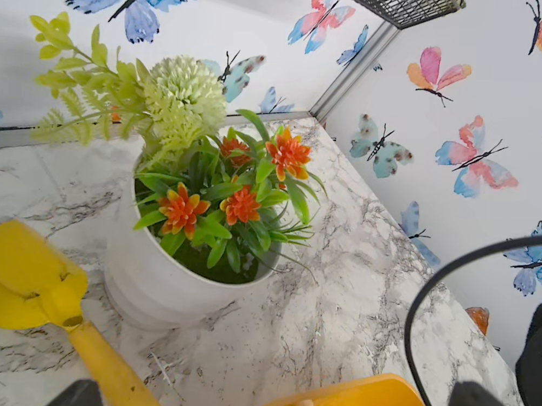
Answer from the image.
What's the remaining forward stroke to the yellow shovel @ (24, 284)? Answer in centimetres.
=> about 13.5 cm
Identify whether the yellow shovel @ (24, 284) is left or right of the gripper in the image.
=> left
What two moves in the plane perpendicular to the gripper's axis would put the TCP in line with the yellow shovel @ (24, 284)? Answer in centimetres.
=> left by 17.3 cm, down by 8.2 cm
